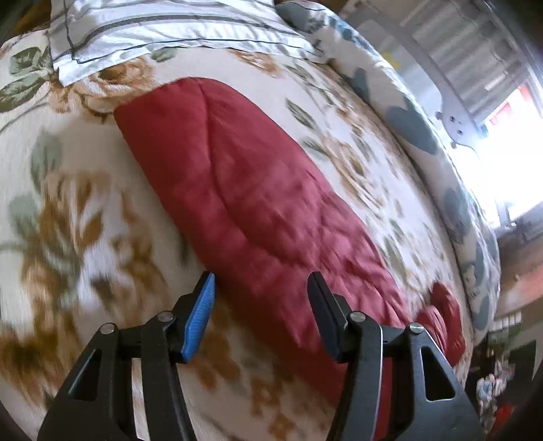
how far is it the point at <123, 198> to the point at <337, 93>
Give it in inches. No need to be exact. 20 inches
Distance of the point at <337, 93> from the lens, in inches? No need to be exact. 16 inches
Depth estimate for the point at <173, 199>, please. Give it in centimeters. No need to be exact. 12 centimeters
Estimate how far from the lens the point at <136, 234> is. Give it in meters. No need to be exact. 0.11 meters
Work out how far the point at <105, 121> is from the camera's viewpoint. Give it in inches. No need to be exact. 5 inches
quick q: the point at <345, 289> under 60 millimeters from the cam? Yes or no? no
